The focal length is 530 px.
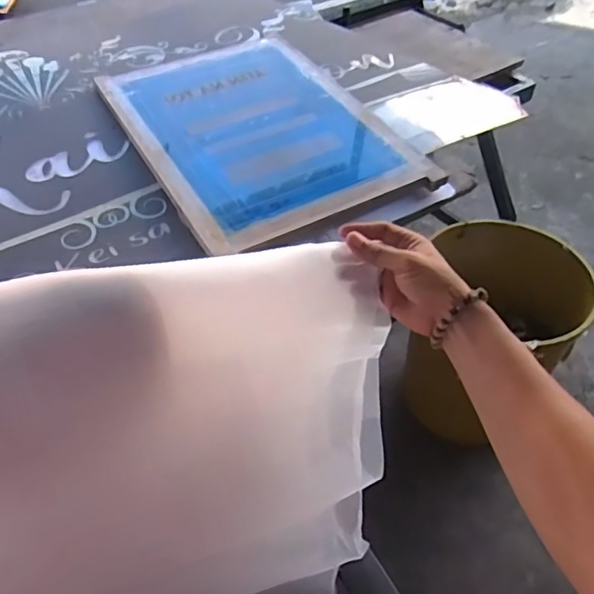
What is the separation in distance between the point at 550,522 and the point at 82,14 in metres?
1.731

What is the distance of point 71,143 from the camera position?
3.775ft

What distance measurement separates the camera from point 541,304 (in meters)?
1.524

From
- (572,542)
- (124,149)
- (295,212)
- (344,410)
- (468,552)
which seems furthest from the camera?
(468,552)

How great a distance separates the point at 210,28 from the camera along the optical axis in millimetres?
1559

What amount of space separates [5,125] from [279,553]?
42.17 inches

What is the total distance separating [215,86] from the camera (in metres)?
1.244

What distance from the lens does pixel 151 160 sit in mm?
1063

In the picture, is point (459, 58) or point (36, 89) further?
point (459, 58)

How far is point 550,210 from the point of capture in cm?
253.1

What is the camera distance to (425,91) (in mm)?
1348

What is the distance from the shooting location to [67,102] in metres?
1.236

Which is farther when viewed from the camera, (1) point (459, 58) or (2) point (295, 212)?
(1) point (459, 58)

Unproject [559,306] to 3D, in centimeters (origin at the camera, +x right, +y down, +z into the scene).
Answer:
(72.4, 2.6, 148.8)

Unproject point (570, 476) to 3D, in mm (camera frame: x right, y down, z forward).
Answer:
(200, 132, 395)

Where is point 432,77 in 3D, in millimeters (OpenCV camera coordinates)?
(359, -582, 1420)

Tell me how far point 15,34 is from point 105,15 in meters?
0.260

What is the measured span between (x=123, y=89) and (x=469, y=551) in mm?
1516

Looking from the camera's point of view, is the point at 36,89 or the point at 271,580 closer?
the point at 271,580

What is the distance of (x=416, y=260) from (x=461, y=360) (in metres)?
0.100

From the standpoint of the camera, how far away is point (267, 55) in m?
1.325

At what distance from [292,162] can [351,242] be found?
580 millimetres

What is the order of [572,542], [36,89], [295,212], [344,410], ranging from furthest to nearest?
[36,89]
[295,212]
[344,410]
[572,542]
